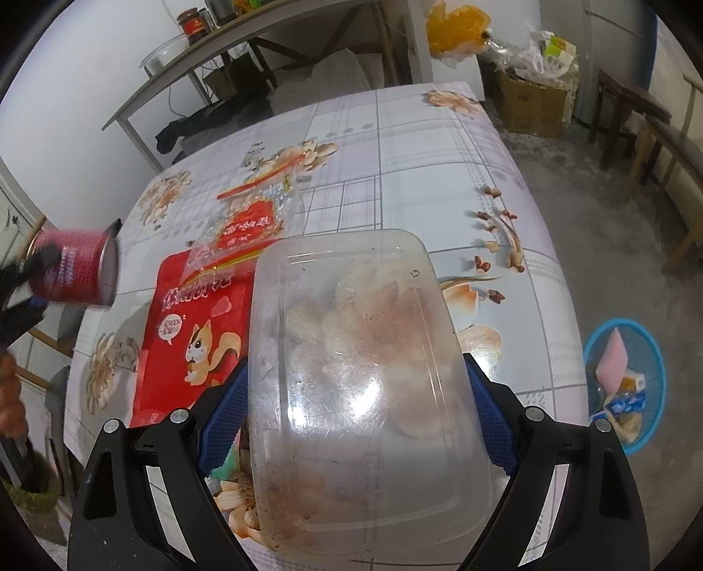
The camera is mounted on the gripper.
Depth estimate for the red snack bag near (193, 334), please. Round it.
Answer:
19 cm
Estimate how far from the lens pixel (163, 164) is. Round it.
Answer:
95 cm
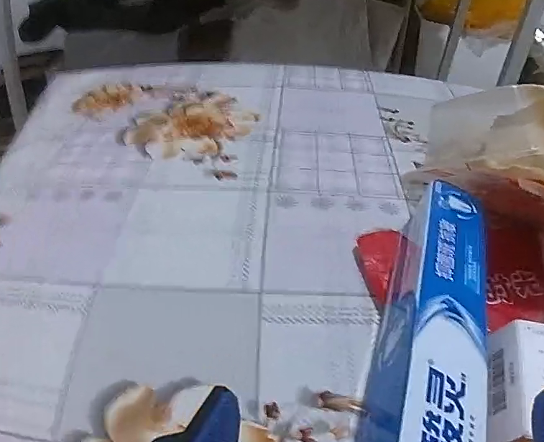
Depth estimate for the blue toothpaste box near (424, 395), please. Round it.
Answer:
14 cm
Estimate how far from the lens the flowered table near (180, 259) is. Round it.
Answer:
27 cm
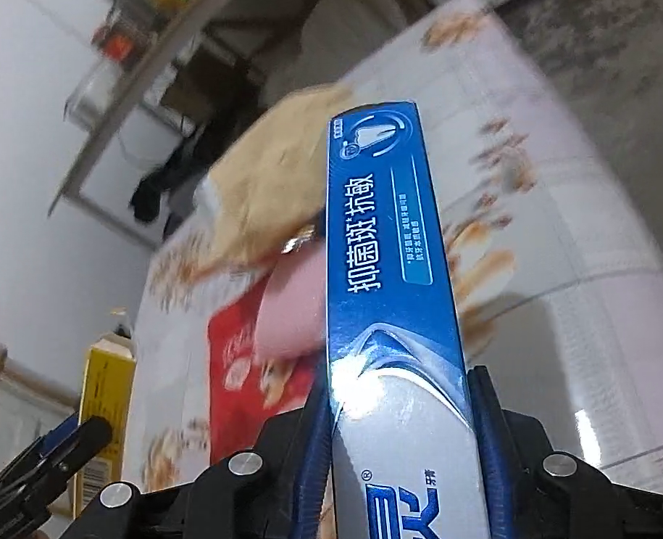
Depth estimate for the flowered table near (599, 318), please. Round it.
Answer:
19 cm
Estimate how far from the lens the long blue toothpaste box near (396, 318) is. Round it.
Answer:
11 cm
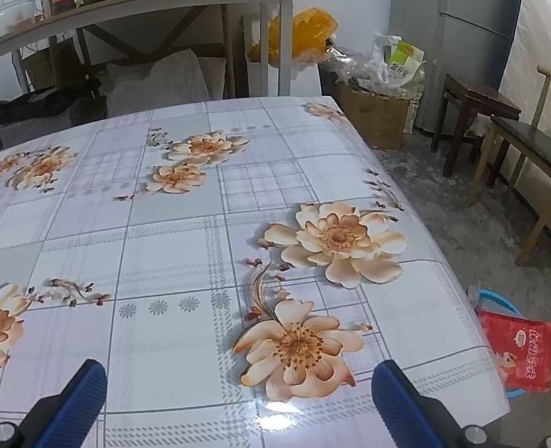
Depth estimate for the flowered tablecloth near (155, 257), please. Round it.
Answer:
28 cm
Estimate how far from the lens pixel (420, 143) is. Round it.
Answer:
166 cm
